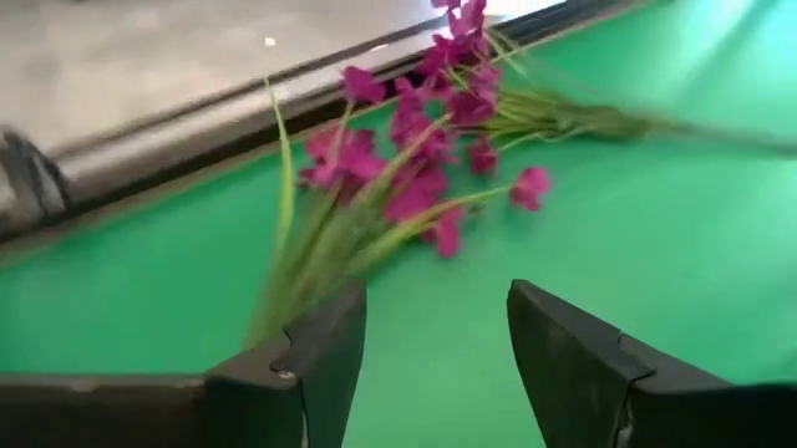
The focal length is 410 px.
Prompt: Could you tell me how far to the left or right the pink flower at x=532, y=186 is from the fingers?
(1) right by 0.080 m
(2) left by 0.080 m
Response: 1

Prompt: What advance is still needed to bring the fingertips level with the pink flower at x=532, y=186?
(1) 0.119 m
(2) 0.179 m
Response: 2

